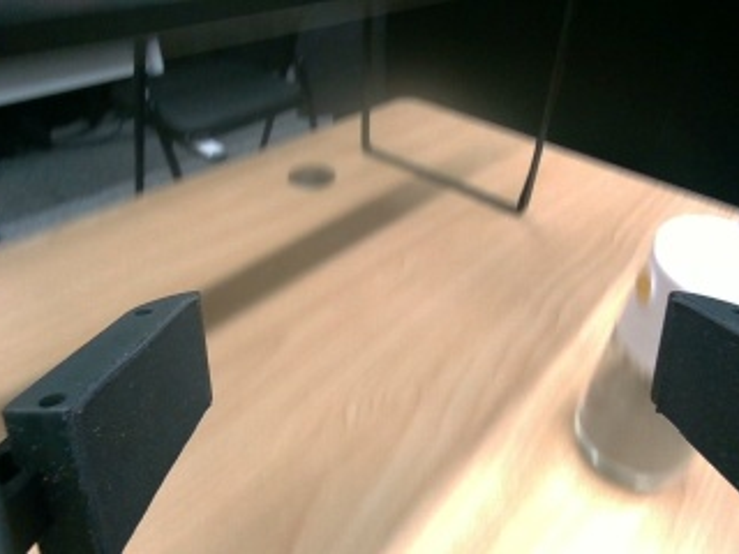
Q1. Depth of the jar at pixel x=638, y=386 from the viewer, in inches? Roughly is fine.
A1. 8

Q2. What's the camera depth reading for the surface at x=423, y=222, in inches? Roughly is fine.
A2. 18

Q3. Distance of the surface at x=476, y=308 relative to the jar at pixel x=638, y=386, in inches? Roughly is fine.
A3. 6

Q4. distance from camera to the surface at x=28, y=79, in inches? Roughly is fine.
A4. 68

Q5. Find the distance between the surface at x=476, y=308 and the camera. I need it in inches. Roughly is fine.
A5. 14

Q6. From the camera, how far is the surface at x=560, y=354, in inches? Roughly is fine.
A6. 12

